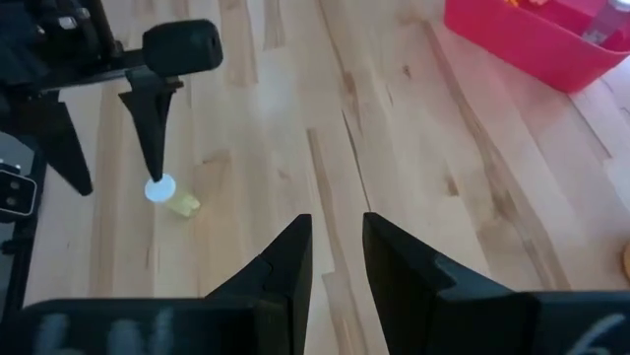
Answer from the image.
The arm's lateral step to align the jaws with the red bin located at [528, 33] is 19.7 cm right.
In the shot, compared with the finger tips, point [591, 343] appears lower.
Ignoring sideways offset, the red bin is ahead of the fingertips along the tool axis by 24.2 cm.
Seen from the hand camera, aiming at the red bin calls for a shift up.
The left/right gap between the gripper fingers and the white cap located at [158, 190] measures 14.7 cm left.
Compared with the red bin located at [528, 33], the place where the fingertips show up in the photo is lower.
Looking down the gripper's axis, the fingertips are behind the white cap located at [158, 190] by 16.4 cm.
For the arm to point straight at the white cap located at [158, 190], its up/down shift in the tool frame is 5.5 cm down.
